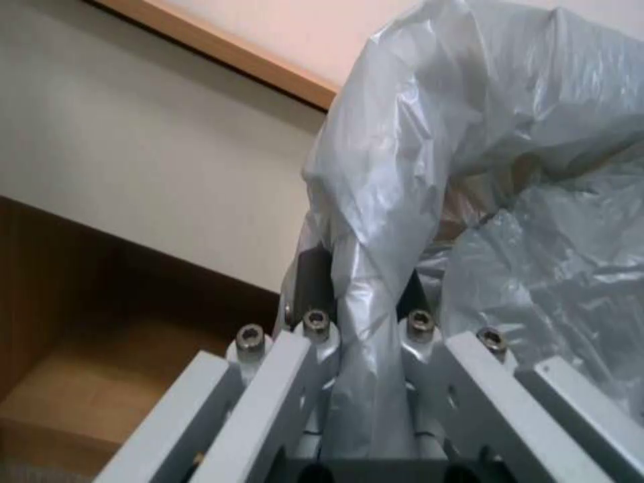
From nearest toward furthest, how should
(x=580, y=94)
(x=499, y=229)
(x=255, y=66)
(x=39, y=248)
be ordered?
(x=580, y=94)
(x=499, y=229)
(x=255, y=66)
(x=39, y=248)

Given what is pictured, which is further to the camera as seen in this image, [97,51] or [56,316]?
[56,316]

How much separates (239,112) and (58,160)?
0.165 metres

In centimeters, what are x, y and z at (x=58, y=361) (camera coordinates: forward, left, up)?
(44.3, 36.2, -12.7)

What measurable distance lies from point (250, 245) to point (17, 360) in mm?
320

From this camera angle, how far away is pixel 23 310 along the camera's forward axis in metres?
0.373

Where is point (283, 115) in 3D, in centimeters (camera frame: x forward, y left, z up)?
(27.8, 3.2, 7.9)

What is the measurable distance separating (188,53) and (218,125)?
47 mm

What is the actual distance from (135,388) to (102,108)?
0.314 metres

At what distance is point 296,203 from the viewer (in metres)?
0.303

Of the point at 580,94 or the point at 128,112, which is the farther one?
the point at 128,112

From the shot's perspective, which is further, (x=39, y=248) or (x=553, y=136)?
(x=39, y=248)

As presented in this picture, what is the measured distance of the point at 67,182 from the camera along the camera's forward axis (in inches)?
11.44

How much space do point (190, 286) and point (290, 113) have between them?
0.480 meters

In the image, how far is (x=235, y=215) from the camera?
0.997ft

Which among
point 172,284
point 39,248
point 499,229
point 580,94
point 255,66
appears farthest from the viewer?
point 172,284

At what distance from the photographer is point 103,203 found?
0.297 m

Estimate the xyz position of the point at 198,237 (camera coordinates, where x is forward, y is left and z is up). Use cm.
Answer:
(30.8, 11.5, 0.1)

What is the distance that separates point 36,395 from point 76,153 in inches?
10.58

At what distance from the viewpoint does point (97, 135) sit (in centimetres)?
28.0

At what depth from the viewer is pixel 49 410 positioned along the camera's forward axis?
0.392 metres

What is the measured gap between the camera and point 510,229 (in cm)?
18.5

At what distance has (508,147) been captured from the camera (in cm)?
15.3
